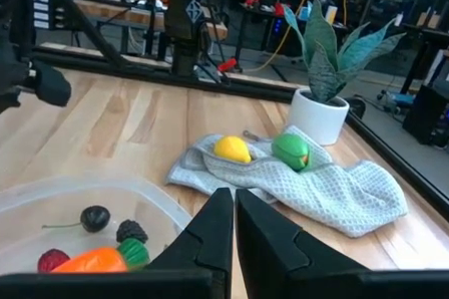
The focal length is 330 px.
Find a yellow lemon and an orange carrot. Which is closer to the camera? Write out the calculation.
Yellow lemon: pixel (232, 150), depth ≈ 42.4 cm
Orange carrot: pixel (92, 261), depth ≈ 21.0 cm
Compare the depths: 21.0 < 42.4
Answer: orange carrot
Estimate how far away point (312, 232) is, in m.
0.363
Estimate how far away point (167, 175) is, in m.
0.404
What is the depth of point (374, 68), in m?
4.830
